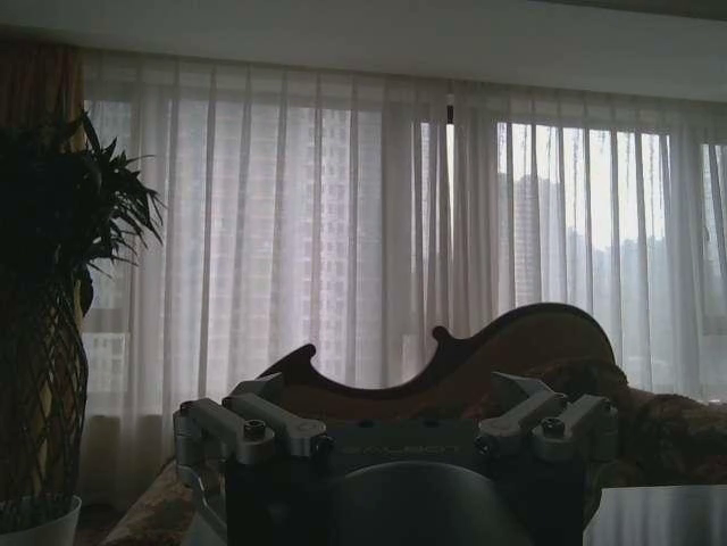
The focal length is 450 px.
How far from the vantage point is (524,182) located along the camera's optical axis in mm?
2604

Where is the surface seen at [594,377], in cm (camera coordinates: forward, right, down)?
(164.1, 85.0, 36.2)

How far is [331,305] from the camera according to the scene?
2377 mm

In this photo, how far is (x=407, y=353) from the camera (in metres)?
2.422

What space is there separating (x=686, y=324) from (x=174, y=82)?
324.4cm

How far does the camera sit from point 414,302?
8.033 ft

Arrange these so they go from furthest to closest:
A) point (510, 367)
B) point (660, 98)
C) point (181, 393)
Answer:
1. point (660, 98)
2. point (181, 393)
3. point (510, 367)

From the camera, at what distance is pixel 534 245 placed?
2588mm

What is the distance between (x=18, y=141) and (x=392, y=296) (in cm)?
170.1

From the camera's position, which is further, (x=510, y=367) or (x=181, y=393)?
(x=181, y=393)

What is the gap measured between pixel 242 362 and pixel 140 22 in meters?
1.603

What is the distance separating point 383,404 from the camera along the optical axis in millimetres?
1752

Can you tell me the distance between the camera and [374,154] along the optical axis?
246.5 centimetres

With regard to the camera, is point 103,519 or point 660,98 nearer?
point 103,519

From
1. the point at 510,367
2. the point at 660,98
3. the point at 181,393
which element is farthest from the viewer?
the point at 660,98

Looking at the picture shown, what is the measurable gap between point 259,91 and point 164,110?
50.6 cm

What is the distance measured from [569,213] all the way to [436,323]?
1049 mm

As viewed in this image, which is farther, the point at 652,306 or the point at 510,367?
the point at 652,306

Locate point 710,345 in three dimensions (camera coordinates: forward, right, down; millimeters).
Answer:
(2692, 2104, 403)

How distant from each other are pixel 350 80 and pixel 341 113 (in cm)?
19.6

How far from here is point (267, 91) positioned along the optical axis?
239.9 cm

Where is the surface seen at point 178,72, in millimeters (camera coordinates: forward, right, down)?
(2339, -977, -1088)

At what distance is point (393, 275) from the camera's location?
2440 mm
